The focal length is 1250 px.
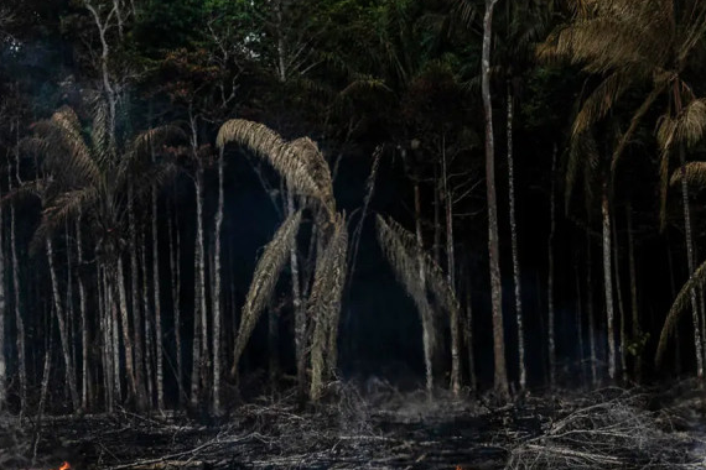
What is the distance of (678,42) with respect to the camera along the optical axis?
2468cm

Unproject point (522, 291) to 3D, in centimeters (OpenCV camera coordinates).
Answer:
(422, 143, 3240)

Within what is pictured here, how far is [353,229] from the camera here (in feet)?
96.1

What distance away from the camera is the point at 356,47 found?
2832cm

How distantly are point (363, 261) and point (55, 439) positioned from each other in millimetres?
12274

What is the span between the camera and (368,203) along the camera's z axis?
87.9ft

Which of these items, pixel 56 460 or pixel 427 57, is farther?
pixel 427 57

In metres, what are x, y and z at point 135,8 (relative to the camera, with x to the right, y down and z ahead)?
(-5.23, -5.49, 29.98)

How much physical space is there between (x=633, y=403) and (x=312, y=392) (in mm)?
4901

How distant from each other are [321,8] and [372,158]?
551cm

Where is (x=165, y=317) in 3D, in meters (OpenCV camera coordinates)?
(-4.92, 2.16, 32.56)

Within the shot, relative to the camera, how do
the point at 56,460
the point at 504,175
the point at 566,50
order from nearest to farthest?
the point at 56,460, the point at 566,50, the point at 504,175

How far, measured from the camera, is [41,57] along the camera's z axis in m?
29.2

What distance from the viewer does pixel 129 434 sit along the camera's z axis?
2111 centimetres

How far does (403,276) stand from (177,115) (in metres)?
7.61

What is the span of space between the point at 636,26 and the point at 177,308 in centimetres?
1121

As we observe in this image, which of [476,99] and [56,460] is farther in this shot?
[476,99]

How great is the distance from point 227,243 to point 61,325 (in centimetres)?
461

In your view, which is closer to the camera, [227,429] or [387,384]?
[227,429]

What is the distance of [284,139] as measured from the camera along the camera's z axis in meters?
25.8

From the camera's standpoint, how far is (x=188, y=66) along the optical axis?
26.3 metres

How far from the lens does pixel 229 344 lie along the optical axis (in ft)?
99.5

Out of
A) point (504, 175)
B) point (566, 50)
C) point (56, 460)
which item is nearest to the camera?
point (56, 460)
